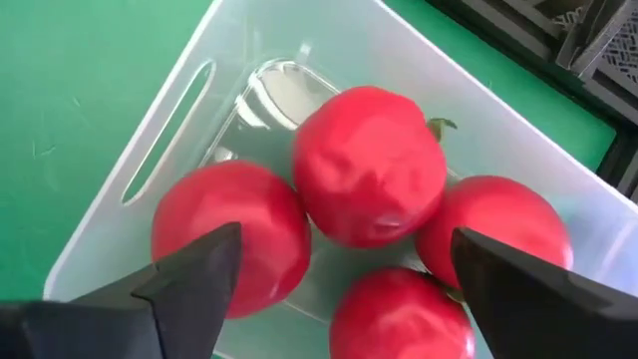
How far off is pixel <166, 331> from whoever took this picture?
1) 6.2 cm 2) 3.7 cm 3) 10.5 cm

1

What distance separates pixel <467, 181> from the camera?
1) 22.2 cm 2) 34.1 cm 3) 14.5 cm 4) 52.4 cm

3

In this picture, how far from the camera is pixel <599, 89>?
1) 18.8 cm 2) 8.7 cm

1

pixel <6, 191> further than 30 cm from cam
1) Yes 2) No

2

